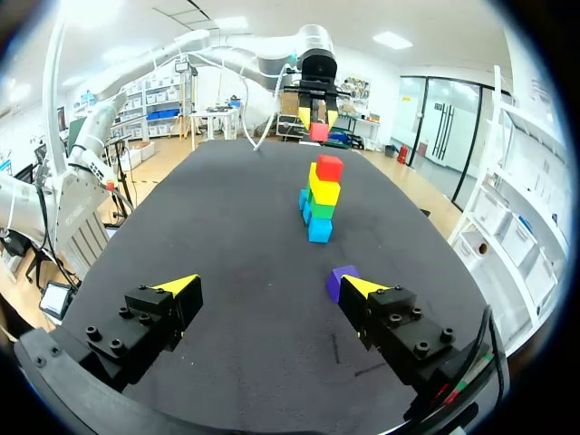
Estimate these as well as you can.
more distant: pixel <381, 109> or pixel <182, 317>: pixel <381, 109>
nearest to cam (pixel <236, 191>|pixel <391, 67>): pixel <236, 191>
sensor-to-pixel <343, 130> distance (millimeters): 4138
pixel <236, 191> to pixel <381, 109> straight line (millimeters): 5247
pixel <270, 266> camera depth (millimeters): 243
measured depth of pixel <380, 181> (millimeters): 536
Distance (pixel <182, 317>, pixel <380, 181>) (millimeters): 608
